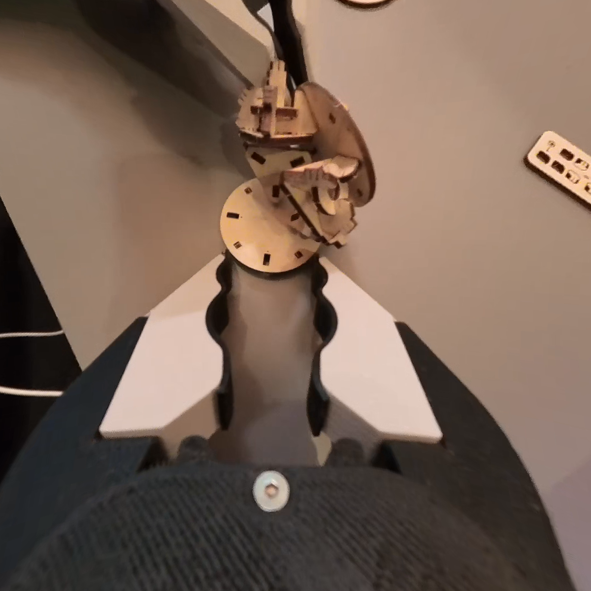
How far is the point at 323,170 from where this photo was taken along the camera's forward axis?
101 millimetres

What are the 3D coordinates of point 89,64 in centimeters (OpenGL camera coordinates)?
(-12.0, 13.5, -15.9)

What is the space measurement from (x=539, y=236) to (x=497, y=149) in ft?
0.177

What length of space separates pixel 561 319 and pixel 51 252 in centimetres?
26.3

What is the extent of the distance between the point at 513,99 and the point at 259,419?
0.228 m

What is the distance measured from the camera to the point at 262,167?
12.6 centimetres

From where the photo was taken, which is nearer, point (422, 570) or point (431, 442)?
point (422, 570)

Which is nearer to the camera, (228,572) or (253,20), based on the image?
(228,572)

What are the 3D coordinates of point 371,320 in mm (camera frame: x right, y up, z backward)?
(23, -7, -95)

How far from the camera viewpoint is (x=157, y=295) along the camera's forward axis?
0.484 feet

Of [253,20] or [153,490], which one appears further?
[253,20]

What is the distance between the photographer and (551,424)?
15.7 cm

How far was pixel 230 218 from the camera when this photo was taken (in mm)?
149

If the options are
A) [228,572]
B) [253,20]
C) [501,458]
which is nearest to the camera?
[228,572]

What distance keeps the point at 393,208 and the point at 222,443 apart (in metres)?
0.147

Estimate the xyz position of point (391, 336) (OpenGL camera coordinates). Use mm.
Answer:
(27, -11, -89)

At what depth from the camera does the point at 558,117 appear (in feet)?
0.597

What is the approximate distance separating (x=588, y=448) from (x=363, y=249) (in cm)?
14.0

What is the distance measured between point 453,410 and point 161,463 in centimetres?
6.5

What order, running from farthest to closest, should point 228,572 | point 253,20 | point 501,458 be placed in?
point 253,20, point 501,458, point 228,572

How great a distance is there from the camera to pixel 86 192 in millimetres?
150

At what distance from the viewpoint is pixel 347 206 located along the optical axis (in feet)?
0.380

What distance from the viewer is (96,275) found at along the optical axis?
0.145 meters
